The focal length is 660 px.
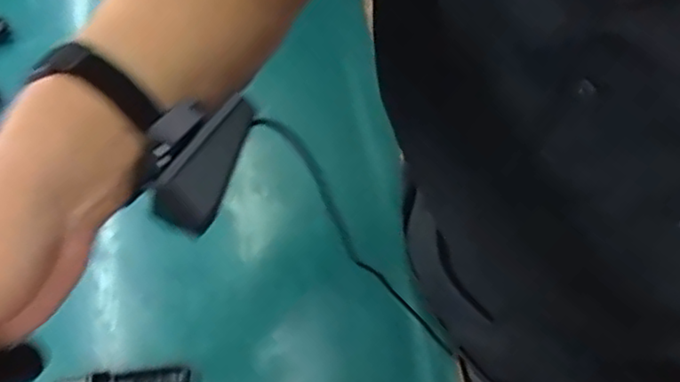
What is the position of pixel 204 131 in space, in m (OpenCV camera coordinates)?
(-0.063, -0.027, 0.301)

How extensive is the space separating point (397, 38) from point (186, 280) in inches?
14.10

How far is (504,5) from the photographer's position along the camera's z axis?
30.3 cm

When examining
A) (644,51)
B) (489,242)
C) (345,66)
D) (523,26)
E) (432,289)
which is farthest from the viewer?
(345,66)

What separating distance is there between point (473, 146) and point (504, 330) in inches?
7.18

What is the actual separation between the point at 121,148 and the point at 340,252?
0.426 meters

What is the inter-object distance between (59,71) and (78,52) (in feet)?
0.046

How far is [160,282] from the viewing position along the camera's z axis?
0.619 m

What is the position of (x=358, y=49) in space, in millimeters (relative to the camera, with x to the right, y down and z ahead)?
(21, -160, 750)

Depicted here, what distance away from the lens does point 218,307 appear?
646 millimetres

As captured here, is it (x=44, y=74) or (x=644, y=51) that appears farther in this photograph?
(x=44, y=74)

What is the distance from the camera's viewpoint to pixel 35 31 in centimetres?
80.4

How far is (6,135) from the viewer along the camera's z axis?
26.2 cm

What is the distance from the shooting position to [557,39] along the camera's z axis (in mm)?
277

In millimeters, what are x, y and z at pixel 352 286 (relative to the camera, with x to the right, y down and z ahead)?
(13, 102, 695)

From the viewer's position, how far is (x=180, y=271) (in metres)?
0.631

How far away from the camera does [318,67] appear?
0.719 metres

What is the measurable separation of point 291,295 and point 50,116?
434 millimetres

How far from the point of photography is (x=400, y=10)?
36.2cm

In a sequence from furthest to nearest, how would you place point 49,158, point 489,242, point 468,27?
1. point 489,242
2. point 468,27
3. point 49,158

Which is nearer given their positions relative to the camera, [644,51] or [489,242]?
[644,51]

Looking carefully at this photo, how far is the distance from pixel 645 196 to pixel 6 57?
717 millimetres

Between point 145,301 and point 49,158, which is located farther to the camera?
point 145,301
